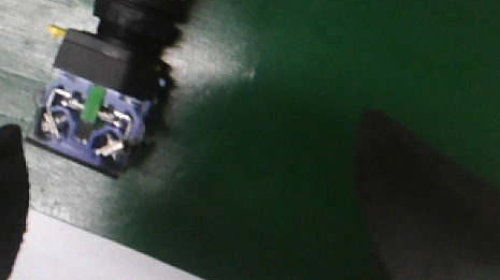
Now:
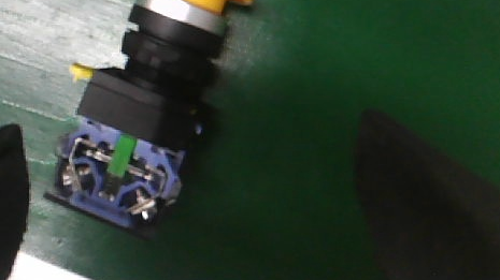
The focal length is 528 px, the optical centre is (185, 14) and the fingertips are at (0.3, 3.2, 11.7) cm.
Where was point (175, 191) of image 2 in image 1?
[140, 135]
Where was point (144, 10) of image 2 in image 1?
out of view
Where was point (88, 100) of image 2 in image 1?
[63, 55]
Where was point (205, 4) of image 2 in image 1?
out of view
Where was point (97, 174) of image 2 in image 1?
[71, 120]
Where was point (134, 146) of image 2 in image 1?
[104, 95]
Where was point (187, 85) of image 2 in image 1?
[151, 42]
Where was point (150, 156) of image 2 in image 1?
[117, 103]
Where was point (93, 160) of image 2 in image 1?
[68, 108]
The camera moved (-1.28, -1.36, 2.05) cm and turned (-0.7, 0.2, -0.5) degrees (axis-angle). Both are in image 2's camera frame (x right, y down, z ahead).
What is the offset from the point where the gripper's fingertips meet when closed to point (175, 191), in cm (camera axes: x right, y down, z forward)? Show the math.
Same point in image 1: (140, 135)
Lens distortion: small
With the camera's turn undone = (140, 135) rotated by (0.7, -0.2, 0.5) degrees = (137, 128)
Parallax in y = 128 - 191 = -63 px
Pixels from centre = 128 - 14 = 114 px
Depth = (focal length * move down - pixels from centre * move ahead) / parallax = (528 * (-1.36) - 114 * 2.05) / (-63) = (-718.08 - 233.7) / (-63) = -951.78 / (-63) = 15.1 cm
Right of the camera = (x - centre x) * depth / focal length = (175 - 185) * 15.1 / 528 = -0.3 cm
Down from the camera = (y - centre y) * depth / focal length = (191 - 14) * 15.1 / 528 = 5.1 cm
Offset = (right, down, depth) - fingertips = (-0.3, 5.1, 15.1) - (0.3, 3.2, 11.7) = (-0.6, 1.9, 3.4) cm
Between the fingers? no
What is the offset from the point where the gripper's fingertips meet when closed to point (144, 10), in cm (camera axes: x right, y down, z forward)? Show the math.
Same point in image 1: out of view, so can't triangulate
Depth by eye ~ 15.9 cm
Right of the camera = (x - centre x) * depth / focal length = (144 - 185) * 15.9 / 528 = -1.2 cm
Down from the camera = (y - centre y) * depth / focal length = (10 - 14) * 15.9 / 528 = -0.1 cm
Offset = (right, down, depth) - fingertips = (-1.2, -0.1, 15.9) - (0.3, 3.2, 11.7) = (-1.5, -3.3, 4.2) cm
Between the fingers? no
